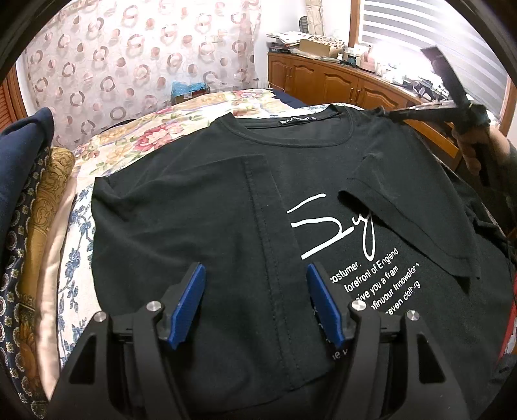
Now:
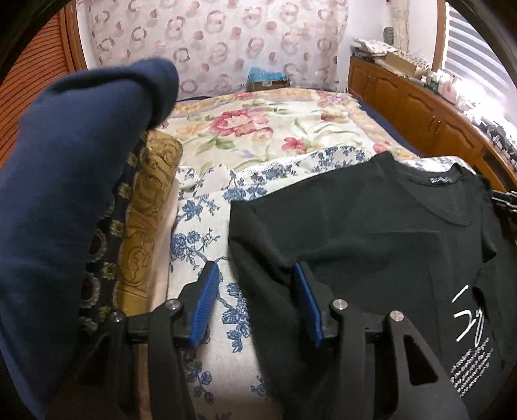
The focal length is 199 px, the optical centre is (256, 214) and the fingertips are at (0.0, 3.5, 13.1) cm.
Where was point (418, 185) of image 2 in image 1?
[263, 129]
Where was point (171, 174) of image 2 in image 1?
[65, 171]
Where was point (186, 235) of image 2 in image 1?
[78, 209]
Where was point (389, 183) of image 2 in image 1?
[225, 136]
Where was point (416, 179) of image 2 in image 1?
[261, 126]
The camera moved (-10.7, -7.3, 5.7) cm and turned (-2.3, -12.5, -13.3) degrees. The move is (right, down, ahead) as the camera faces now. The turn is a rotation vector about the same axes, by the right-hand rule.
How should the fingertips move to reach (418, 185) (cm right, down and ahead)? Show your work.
Same point in image 1: (263, 129)
Lens distortion: too large to triangulate
Depth by eye ≈ 15.7 cm
Right of the camera ≈ 17.2 cm
Down from the camera ≈ -3.1 cm
Offset = (right, down, depth) - fingertips = (17.2, -3.1, 15.7) - (0.0, 3.5, 13.1) = (17.2, -6.6, 2.6) cm
Between the fingers? no
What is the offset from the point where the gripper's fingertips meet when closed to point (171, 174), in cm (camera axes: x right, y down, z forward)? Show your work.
Same point in image 1: (65, 171)
Lens distortion: too large to triangulate
Depth by eye ≈ 13.6 cm
Right of the camera ≈ -6.3 cm
Down from the camera ≈ -3.0 cm
Offset = (right, down, depth) - fingertips = (-6.3, -3.0, 13.6) - (0.0, 3.5, 13.1) = (-6.3, -6.5, 0.5) cm
Between the fingers? no
